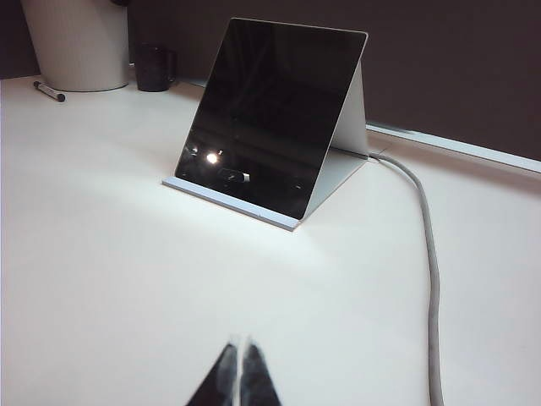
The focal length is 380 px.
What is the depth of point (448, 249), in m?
0.415
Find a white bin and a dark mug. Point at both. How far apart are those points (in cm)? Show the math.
White bin: pixel (77, 44), depth ≈ 79.2 cm
Dark mug: pixel (155, 66), depth ≈ 88.2 cm
Offset in the image plane ≈ 13.2 cm
Depth offset = 88.2 − 79.2 = 9.0 cm
Distance = √(offset in the image plane² + depth offset²) = √(13.2² + 9.0²) = 16.0 cm
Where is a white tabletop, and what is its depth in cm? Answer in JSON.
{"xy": [110, 263], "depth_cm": 35.9}
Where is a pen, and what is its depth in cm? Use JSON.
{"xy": [49, 92], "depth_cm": 79.7}
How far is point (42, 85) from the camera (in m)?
0.824
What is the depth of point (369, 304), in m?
0.339
